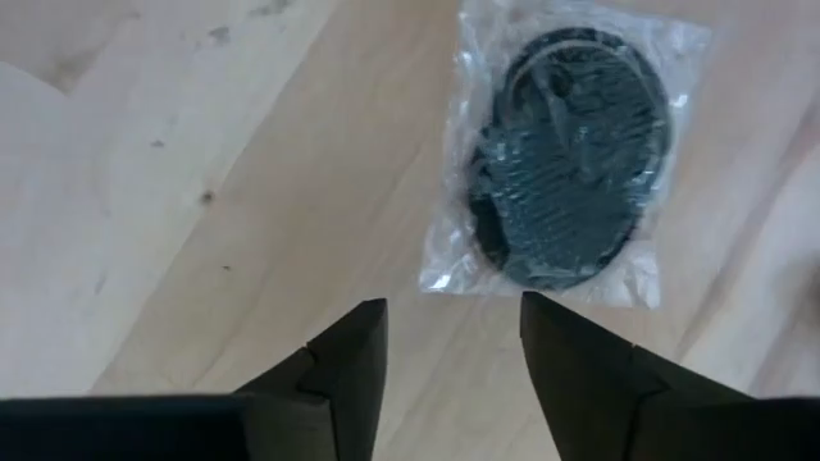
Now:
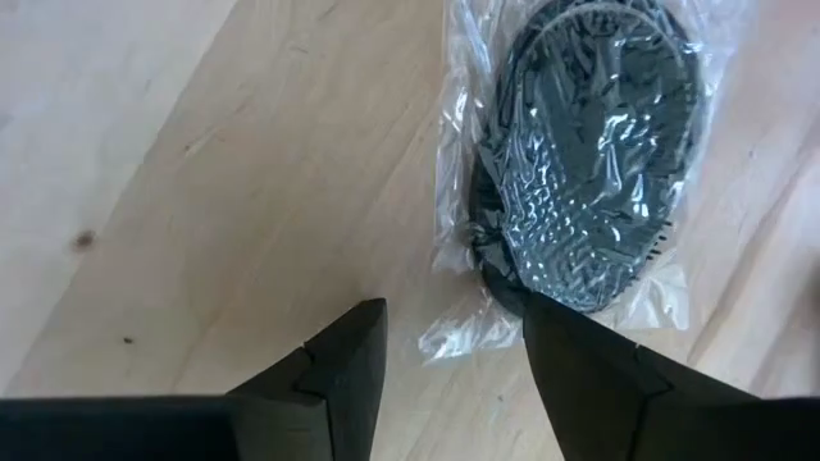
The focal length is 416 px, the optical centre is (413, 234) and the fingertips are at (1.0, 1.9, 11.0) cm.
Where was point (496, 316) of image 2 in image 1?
[495, 274]
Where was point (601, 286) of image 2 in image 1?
[573, 258]
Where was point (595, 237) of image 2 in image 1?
[571, 215]
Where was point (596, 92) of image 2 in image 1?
[573, 104]
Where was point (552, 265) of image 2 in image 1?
[533, 233]
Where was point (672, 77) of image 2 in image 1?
[639, 97]
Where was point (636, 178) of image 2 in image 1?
[607, 173]
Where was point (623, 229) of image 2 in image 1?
[596, 213]
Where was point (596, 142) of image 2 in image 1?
[573, 143]
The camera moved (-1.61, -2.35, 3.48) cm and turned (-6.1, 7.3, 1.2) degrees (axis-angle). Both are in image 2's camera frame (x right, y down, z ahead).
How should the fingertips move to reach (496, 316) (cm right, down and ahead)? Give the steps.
In image 1: (495, 274)
Lens distortion: small
With the camera's turn undone = (495, 274) rotated by (6.1, -7.3, -1.2) degrees = (441, 228)
Shift in y = 228 - 316 = -88 px
Pixels from centre = 228 - 234 = -6 px
Depth = (focal length * move down - pixels from centre * move ahead) / shift = (416 * (-2.35) - (-6) * 3.48) / (-88) = (-977.6 - (-20.88)) / (-88) = -956.72 / (-88) = 10.9 cm
Right of the camera = (x - centre x) * depth / focal length = (496 - 413) * 10.9 / 416 = 2.2 cm
Down from the camera = (y - centre y) * depth / focal length = (316 - 234) * 10.9 / 416 = 2.1 cm
Offset = (right, down, depth) - fingertips = (2.2, 2.1, 10.9) - (1.0, 1.9, 11.0) = (1.2, 0.2, -0.1) cm
Between the fingers? yes
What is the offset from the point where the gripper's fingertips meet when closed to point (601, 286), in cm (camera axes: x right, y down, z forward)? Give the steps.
In image 1: (573, 258)
Lens distortion: small
With the camera's turn undone = (573, 258) rotated by (6.1, -7.3, -1.2) degrees = (515, 211)
Shift in x = 515 - 601 = -86 px
Pixels from centre = 515 - 413 = 102 px
Depth = (focal length * move right - pixels from centre * move ahead) / shift = (416 * (-1.61) - 102 * 3.48) / (-86) = (-669.76 - 354.96) / (-86) = -1024.72 / (-86) = 11.9 cm
Right of the camera = (x - centre x) * depth / focal length = (601 - 413) * 11.9 / 416 = 5.4 cm
Down from the camera = (y - centre y) * depth / focal length = (286 - 234) * 11.9 / 416 = 1.5 cm
Offset = (right, down, depth) - fingertips = (5.4, 1.5, 11.9) - (1.0, 1.9, 11.0) = (4.4, -0.4, 0.9) cm
Between the fingers? maybe
